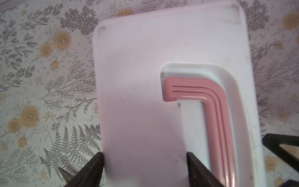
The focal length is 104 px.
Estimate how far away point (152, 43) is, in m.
0.095
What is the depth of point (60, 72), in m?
0.230
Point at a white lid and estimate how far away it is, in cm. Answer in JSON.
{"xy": [137, 64], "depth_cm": 9.4}
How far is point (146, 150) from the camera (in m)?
0.090
